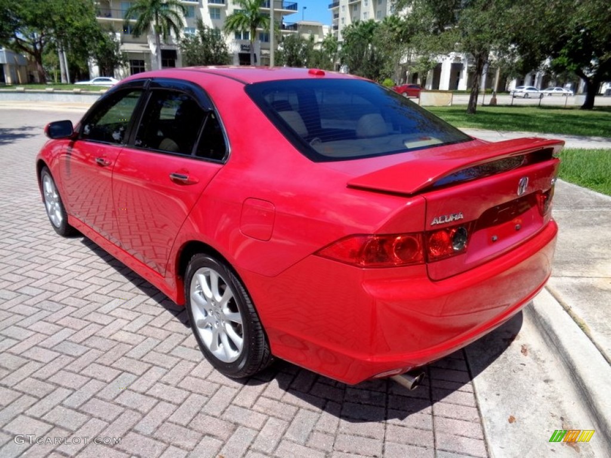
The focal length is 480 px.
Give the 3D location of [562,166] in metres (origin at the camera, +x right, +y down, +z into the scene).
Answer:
(4.50, -1.10, 8.43)

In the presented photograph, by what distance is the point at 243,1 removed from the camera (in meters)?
59.5

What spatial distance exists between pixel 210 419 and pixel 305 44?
2699 inches

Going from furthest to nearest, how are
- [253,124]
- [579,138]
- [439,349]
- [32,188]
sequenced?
[579,138] > [32,188] > [253,124] > [439,349]

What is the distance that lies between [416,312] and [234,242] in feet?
3.09

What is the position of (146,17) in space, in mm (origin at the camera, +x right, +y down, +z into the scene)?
(-19452, -25875, 58812)

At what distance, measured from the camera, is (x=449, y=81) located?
257 feet

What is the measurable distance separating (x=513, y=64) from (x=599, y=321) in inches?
949

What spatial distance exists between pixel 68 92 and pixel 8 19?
24585 mm

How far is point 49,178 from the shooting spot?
16.4ft

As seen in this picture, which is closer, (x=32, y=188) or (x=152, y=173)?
(x=152, y=173)

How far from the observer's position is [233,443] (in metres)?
2.33

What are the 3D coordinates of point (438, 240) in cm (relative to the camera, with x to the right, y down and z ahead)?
(56, 5, 202)

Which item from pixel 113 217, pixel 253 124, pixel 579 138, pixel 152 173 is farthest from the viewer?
pixel 579 138

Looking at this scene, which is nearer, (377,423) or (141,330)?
(377,423)

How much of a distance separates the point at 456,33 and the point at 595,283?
66.5 ft

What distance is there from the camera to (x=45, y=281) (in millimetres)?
4168

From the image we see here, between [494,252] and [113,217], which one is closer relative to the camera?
[494,252]

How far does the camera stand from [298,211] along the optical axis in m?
2.10

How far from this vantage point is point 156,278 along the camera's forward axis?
10.7 ft

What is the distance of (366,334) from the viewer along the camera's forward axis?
1.98 metres

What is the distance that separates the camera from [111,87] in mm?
4055

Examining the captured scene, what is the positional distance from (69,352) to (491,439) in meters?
2.55
